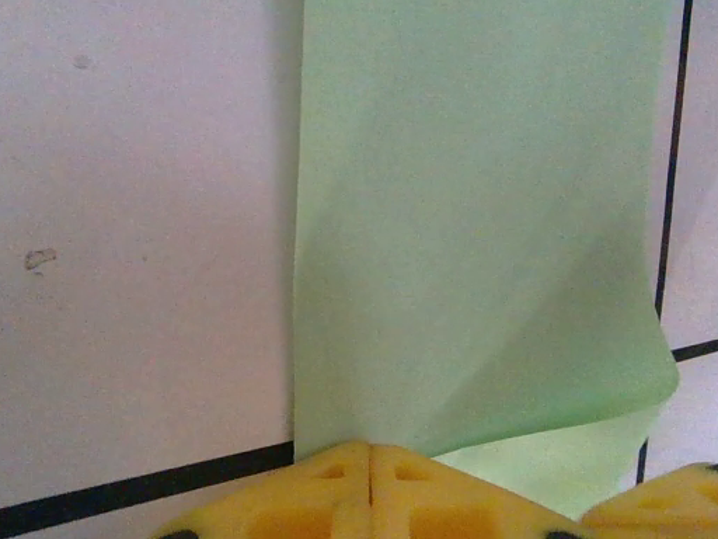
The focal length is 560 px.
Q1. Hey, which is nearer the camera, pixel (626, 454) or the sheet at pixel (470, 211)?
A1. the sheet at pixel (470, 211)

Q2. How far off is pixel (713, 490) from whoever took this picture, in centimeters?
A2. about 9.5 cm

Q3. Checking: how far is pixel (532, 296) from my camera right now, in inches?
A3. about 4.5 in

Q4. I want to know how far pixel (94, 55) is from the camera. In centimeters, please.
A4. about 6.4 cm

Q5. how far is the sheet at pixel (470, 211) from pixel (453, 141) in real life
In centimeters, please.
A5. about 1.3 cm

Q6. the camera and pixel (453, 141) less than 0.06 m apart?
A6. no

